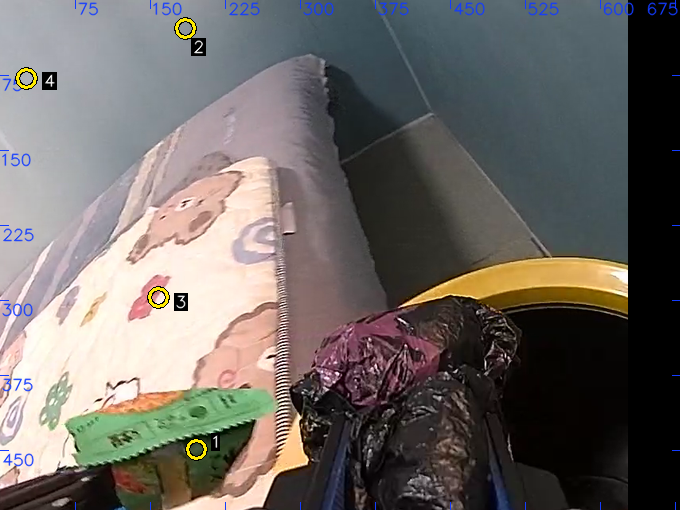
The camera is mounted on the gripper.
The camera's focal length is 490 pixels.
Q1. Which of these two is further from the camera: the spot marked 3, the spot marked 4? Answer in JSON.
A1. {"answer": "spot marked 4"}

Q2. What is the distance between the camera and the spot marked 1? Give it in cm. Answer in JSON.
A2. {"answer_cm": 16.3}

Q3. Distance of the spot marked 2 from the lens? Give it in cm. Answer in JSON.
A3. {"answer_cm": 156.1}

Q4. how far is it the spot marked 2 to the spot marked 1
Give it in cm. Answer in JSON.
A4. {"answer_cm": 169.9}

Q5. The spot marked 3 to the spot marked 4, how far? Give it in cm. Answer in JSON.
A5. {"answer_cm": 154.2}

